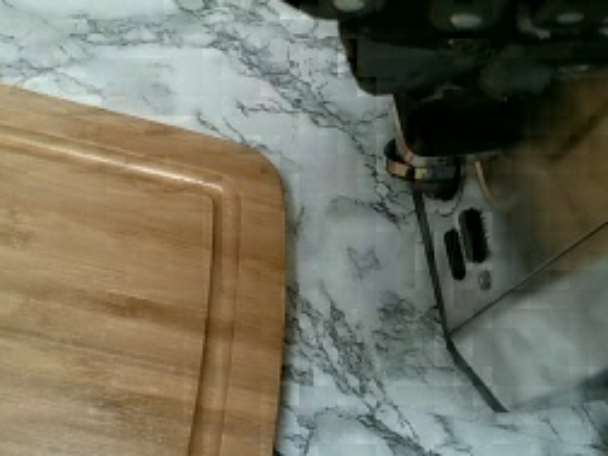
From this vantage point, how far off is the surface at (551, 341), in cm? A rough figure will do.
About 20 cm
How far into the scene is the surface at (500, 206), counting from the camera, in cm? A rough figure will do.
About 20 cm
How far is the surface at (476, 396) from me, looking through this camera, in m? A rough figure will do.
About 0.27 m
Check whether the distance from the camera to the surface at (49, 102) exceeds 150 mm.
Yes
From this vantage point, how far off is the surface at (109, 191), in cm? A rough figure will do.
About 26 cm
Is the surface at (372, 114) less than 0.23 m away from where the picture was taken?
No
